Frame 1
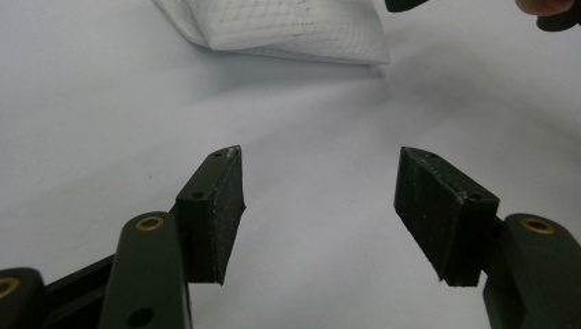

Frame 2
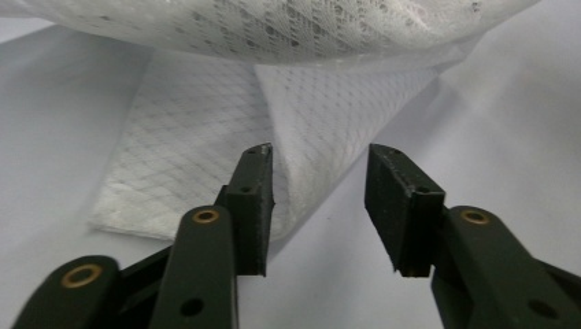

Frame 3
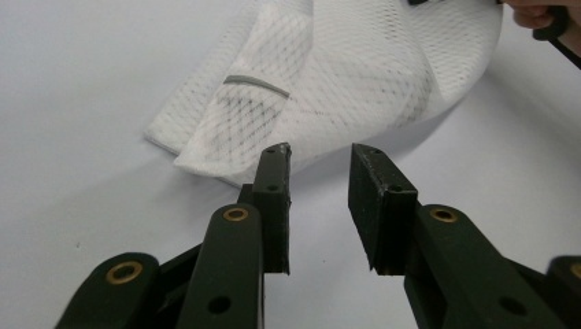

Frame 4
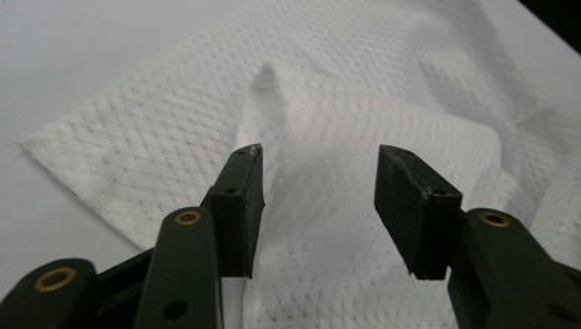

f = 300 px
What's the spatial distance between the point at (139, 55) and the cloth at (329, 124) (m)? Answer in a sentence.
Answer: I'd say 0.107m.
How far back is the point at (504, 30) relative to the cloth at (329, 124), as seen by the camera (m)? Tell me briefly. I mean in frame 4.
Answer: 0.146m farther.
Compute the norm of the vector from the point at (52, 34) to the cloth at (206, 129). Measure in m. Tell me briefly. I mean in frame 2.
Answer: About 0.078m, straight-line.
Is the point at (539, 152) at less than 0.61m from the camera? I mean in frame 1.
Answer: Yep
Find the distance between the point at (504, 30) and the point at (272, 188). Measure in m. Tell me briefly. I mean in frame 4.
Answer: About 0.332m apart.
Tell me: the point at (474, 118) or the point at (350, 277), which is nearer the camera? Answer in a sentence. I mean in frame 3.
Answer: The point at (350, 277) is in front.
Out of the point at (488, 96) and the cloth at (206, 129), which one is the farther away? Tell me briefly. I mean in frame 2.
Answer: Farther: the point at (488, 96)
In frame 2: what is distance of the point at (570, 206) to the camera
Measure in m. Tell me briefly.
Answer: Looks like 0.184m.
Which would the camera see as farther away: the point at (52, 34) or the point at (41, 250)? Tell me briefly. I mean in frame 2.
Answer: the point at (52, 34)
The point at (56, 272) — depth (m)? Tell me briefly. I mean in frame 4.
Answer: 0.057m or so.
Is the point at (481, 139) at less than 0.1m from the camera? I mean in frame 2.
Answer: Nope
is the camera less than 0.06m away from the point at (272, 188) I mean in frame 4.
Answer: Nope
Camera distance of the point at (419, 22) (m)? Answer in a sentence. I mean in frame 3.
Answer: I'd say 0.271m.
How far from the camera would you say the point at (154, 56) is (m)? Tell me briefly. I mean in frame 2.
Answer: 0.139m from the camera.
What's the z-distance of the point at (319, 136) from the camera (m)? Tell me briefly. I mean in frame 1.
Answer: Looks like 0.197m.
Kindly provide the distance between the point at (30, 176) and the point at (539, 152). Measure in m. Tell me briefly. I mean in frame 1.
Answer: Just about 0.374m.
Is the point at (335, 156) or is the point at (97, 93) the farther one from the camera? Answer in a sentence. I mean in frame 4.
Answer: The point at (335, 156) is the more distant one.
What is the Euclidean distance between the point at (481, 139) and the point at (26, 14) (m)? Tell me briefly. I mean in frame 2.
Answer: About 0.243m apart.
